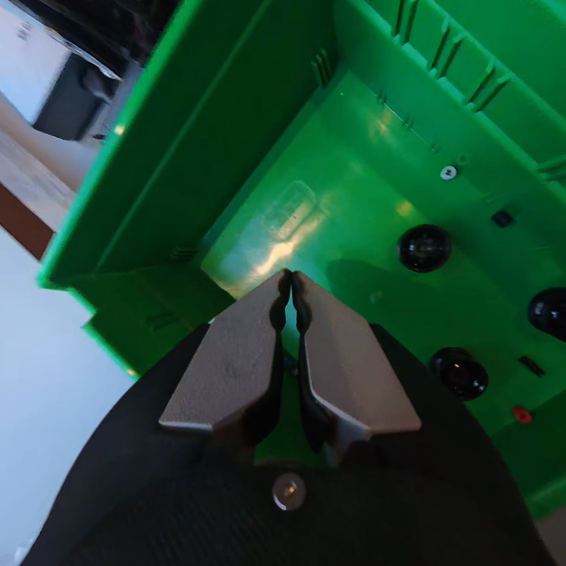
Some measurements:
The distance between the lens and the surface at (96,72) is 0.211 meters.
The green bin at (213,112) sits 0.146 meters from the camera.
From where the picture was taken, the surface at (422,238) is about 0.176 meters away.
A string stretched from the surface at (422,238) to the green bin at (213,112) would measure 0.141 meters.
From the camera's viewpoint, the farther of the surface at (380,259) and the surface at (451,53) is the surface at (380,259).
